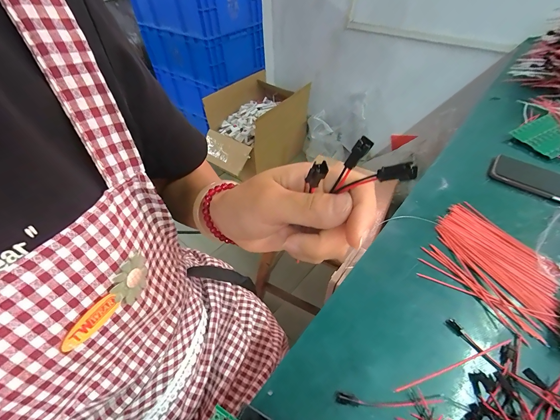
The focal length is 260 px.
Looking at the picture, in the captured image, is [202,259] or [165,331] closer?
[165,331]

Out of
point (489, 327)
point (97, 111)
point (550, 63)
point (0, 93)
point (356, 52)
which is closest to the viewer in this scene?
point (0, 93)

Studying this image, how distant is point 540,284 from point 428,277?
13.2 centimetres

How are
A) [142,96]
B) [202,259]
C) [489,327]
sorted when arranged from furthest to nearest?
[202,259]
[489,327]
[142,96]

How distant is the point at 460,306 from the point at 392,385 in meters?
0.131

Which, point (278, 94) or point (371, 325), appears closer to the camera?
point (371, 325)

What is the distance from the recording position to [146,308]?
0.741ft

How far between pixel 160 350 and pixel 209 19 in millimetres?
1355

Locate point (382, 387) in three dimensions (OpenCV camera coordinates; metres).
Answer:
(0.101, 0.174, 0.257)

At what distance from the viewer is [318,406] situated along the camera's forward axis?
0.247 meters

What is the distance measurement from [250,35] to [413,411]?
160.5cm

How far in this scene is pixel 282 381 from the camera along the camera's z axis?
0.846 feet

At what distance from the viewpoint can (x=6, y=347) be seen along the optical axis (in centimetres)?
14.9

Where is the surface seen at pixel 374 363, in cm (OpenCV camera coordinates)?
(9.8, 15.9, 27.2)

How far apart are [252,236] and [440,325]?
25.5 cm

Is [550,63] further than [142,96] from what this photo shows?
Yes

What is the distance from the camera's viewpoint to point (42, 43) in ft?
0.502

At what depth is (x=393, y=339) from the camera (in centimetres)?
28.8

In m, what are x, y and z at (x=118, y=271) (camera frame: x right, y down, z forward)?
(-0.118, 0.045, 0.191)

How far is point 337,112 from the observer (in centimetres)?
152.3

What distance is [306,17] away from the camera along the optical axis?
4.835 ft

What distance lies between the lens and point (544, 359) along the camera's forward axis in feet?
0.897

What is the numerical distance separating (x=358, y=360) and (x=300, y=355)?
0.061 m
